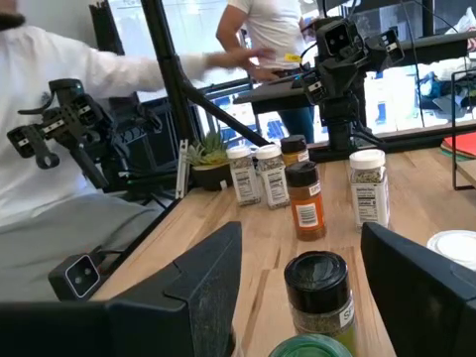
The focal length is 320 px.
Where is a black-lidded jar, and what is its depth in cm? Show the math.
Pixel: (317, 274)
Edges: (290, 310), (352, 300)
Size in pixels = √((352 - 290)² + (310 - 300)²) = 63 px
True size ≈ 4.0 cm
Distance = focal length · true size / size in pixels = 320 · 4.0 / 63 = 20.3 cm
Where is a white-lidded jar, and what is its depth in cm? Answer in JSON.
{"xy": [473, 249], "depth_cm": 20.2}
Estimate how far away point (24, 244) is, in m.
0.549
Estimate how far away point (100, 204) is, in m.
0.677
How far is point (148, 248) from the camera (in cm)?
51.0
